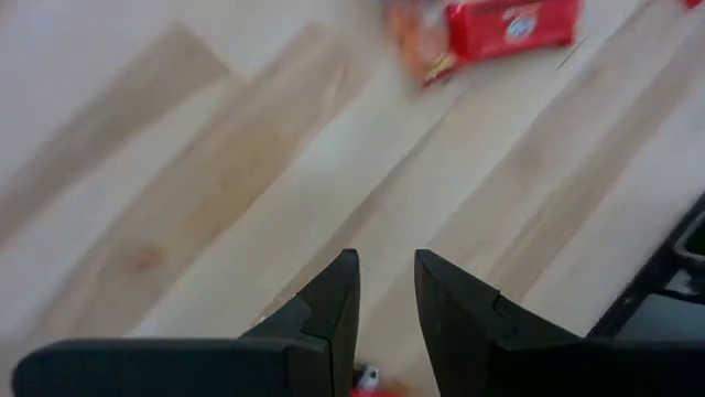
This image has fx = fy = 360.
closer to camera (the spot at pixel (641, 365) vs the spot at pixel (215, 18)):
The spot at pixel (641, 365)
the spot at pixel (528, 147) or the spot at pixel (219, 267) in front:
The spot at pixel (219, 267)
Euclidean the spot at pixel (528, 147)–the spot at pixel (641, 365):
21.0 cm
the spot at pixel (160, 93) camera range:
17.2 cm
